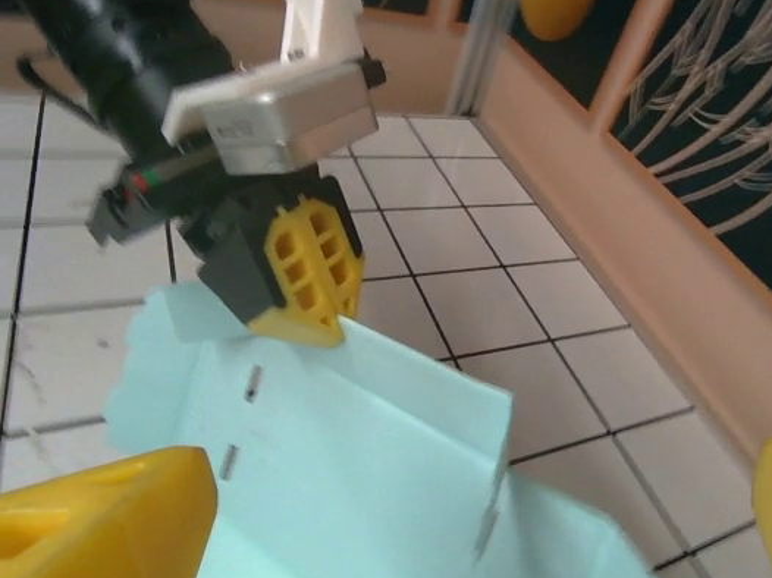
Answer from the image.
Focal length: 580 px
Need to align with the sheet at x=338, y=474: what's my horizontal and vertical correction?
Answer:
To face the sheet at x=338, y=474 head-on, the hand should translate 6.3cm to the left and 13.5cm down.
